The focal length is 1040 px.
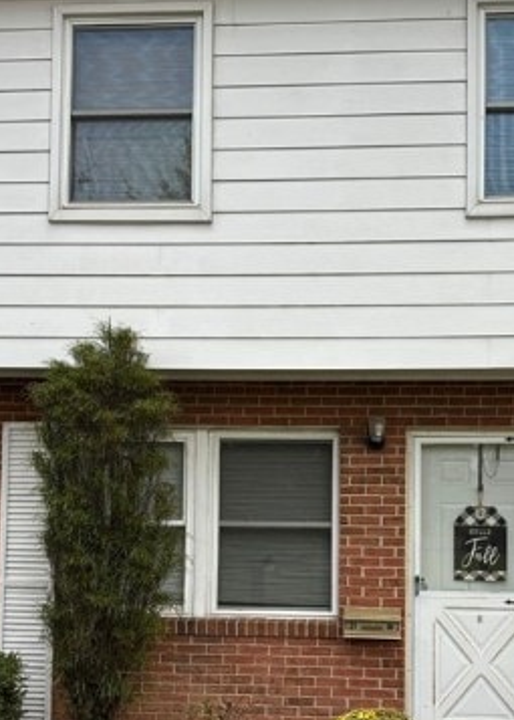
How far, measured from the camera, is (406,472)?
758 centimetres

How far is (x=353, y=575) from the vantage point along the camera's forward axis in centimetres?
746

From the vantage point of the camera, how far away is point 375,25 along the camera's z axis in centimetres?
762

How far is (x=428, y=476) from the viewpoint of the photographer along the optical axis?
7.66 m

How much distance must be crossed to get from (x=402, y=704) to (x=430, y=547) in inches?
45.7

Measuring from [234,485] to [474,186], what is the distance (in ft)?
9.11

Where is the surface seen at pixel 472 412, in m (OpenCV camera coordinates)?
(1.59, 0.39, 7.60)

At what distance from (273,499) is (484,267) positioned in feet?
7.55

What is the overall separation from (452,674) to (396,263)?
9.78ft

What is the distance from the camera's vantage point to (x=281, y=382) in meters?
7.79

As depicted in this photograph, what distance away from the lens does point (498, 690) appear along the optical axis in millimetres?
7268

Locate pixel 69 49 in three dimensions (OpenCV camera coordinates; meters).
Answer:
(-1.36, -2.24, 7.97)

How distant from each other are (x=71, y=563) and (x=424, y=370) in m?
2.77

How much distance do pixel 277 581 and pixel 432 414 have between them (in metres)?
1.70

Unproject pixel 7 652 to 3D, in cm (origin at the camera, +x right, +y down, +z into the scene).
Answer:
(-187, 219, 771)

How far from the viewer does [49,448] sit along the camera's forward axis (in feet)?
24.0

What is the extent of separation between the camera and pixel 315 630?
7.44 m

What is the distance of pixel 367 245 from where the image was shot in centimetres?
734
